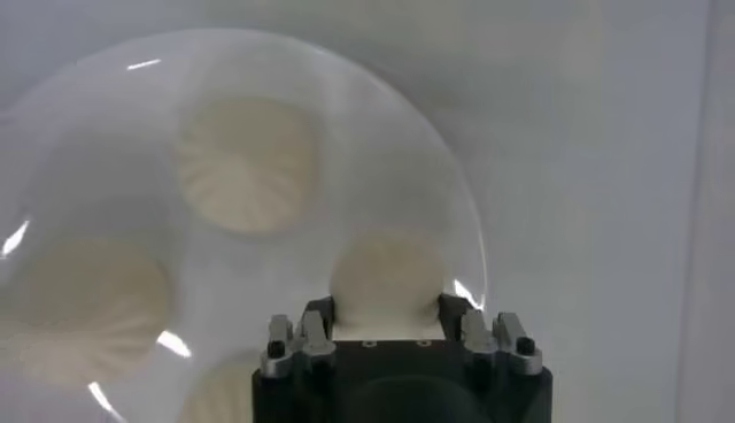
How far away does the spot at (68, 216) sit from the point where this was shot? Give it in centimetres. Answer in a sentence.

Relative to the camera, the spot at (68, 216) sits at a depth of 20.5 cm.

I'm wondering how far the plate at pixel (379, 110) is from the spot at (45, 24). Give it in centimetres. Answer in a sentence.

Measured in 3D, the distance from the spot at (45, 24) to the plate at pixel (379, 110) is 18.9 cm.

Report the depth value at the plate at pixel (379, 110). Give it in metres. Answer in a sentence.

From the viewpoint of this photo, the plate at pixel (379, 110) is 0.228 m away.

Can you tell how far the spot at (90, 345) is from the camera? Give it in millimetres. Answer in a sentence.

The camera sees the spot at (90, 345) at a depth of 210 mm.

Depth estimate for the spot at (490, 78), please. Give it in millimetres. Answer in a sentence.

From where the picture was taken, the spot at (490, 78) is about 266 mm away.

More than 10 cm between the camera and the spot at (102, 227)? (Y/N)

Y

